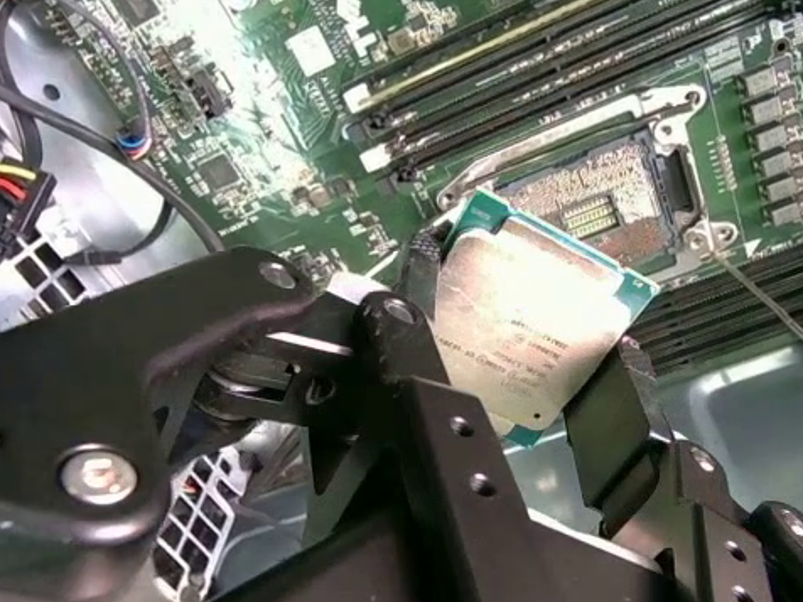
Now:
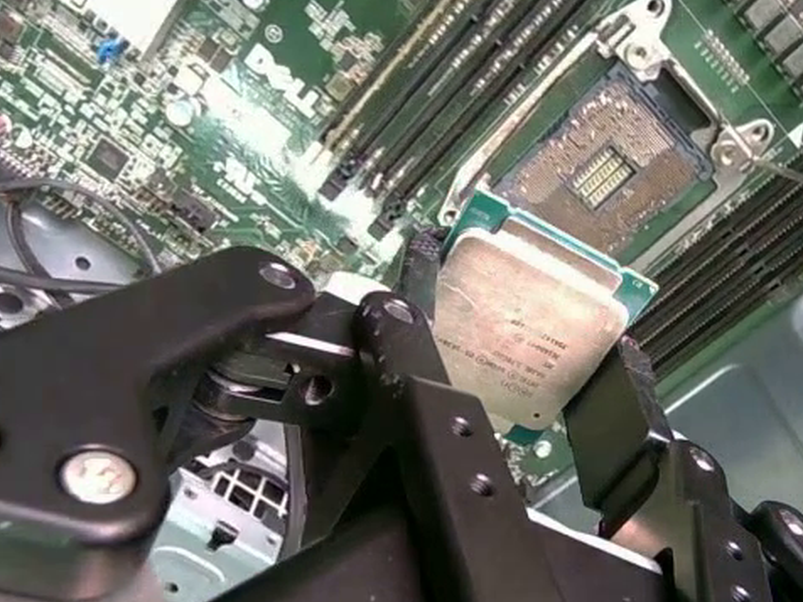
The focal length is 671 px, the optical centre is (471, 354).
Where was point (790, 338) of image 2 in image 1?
[684, 408]
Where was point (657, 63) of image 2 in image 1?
[674, 144]
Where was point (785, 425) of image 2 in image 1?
hidden
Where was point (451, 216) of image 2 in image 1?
[449, 199]
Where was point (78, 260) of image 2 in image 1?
[49, 87]
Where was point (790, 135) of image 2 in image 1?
[746, 245]
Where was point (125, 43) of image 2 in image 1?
out of view
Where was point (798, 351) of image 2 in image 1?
[686, 421]
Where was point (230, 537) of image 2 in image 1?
hidden
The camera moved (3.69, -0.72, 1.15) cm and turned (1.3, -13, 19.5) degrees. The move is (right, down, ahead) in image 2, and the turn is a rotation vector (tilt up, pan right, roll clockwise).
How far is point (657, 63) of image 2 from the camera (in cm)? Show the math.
In image 1: (674, 144)
Lens distortion: small
Corrected for the turn = (674, 144) rotated by (-1.3, 13, -19.5) degrees = (760, 56)
Disparity in x = 760 − 657 = 103 px
Pixels from centre = 760 − 471 = 289 px
Depth = (focal length × move right − pixels from centre × move ahead) ÷ disparity = (671 × 3.69 − 289 × 1.15) ÷ 103 = (2475.99 − 332.35) ÷ 103 = 2143.64 ÷ 103 = 20.8 cm
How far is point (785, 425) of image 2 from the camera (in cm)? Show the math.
In image 1: hidden, so can't triangulate
Depth ≈ 22.8 cm
